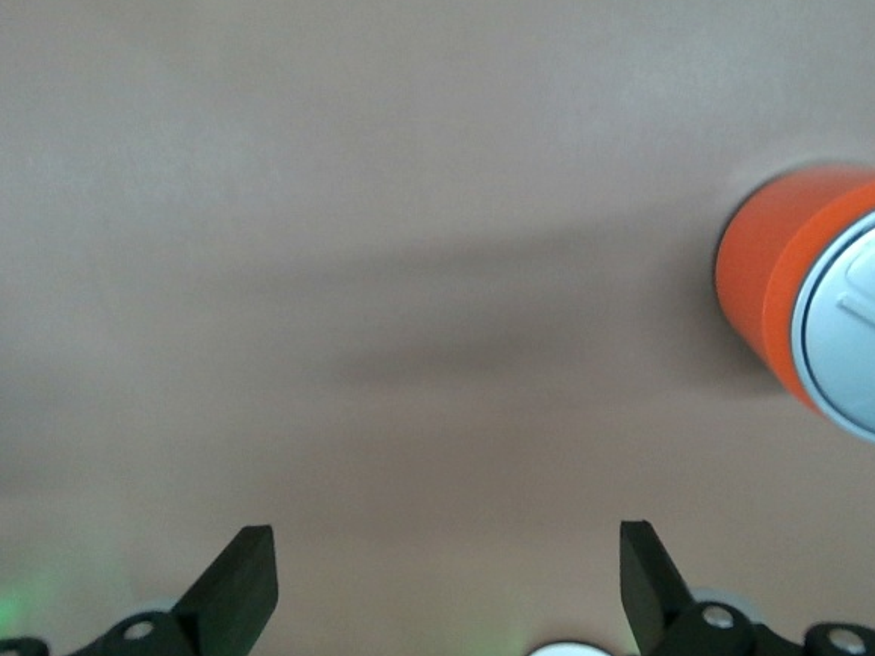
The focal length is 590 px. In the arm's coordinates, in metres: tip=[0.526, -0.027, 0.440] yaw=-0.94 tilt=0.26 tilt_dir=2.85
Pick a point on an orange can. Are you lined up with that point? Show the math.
Orange can: at (840, 262)
Where the gripper would land: (563, 260)
Error right in the image ≈ 0.182 m
Error up in the image ≈ 0.038 m
Image right, in the arm's axes = (cos(yaw), sin(yaw)) = (cos(-0.94), sin(-0.94)) = (0.590, -0.808)
Image up, in the arm's axes = (-sin(yaw), cos(yaw)) = (0.808, 0.590)
Move = error right · image right + error up · image up = 0.182 · (0.590, -0.808) + 0.038 · (0.808, 0.590) = (0.138, -0.125) m
Target = tip + move = (0.526, -0.027) + (0.138, -0.125) = (0.664, -0.152) m
Length of the move = √(0.138² + (-0.125)²) = 0.186 m
Lined up (within 0.02 m)? 0.186 ≥ 0.02, so no
